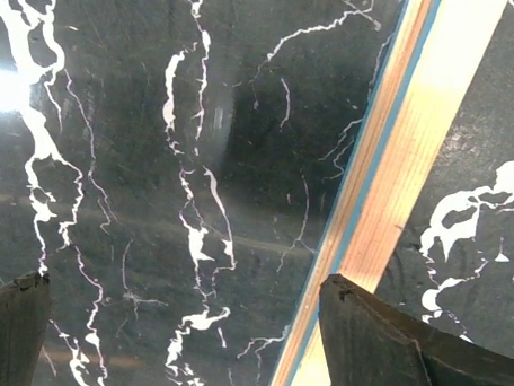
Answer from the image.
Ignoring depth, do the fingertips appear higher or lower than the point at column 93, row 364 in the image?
Higher

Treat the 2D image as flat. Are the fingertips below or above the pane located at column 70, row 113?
Below

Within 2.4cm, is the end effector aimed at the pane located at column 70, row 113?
No

